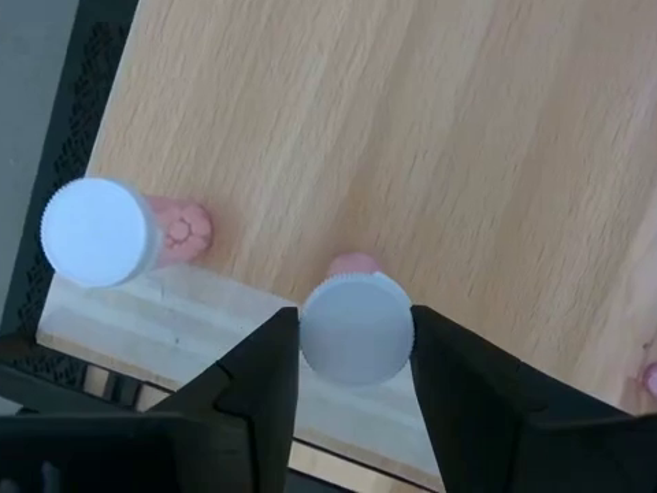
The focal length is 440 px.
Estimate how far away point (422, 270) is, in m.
0.16
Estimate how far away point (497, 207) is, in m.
0.16
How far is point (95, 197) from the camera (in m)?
0.10
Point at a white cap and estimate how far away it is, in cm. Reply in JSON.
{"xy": [355, 319], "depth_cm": 10.0}
